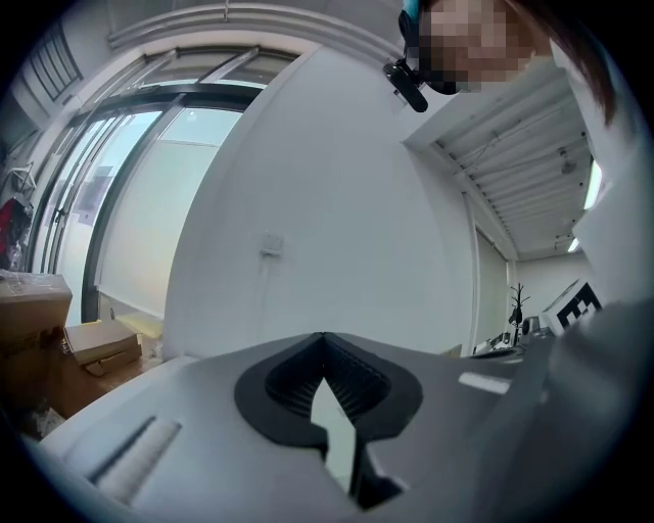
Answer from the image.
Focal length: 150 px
<question>camera distance: the surface at x=298, y=130 less than the surface at x=257, y=240? Yes or no?</question>
<answer>no</answer>
<question>How far away from the viewer does the surface at x=392, y=281 sit in centimeters? Reply in plain English.</question>
<answer>Around 78.8 centimeters.</answer>
<question>What's the spatial distance between the surface at x=298, y=130 and the surface at x=392, y=281 in centimeters? Reply in plain English.</question>
<answer>102.3 centimeters or so.</answer>
<question>Determine whether the surface at x=232, y=209 is positioned at a distance of less than 91 centimeters from the camera. Yes or no?</question>
<answer>yes</answer>
<question>Checking: how far is the surface at x=232, y=209 from the surface at x=294, y=180 in centimeters? Reply in plain English.</question>
<answer>It's about 31.8 centimeters.</answer>
<question>How far off is the surface at x=294, y=180 from whoever took this picture in centimeters? Reply in plain English.</question>
<answer>It's 68.5 centimeters away.</answer>
<question>What's the camera's distance to the surface at x=318, y=280 in centimeters? Reply in plain English.</question>
<answer>About 65.0 centimeters.</answer>
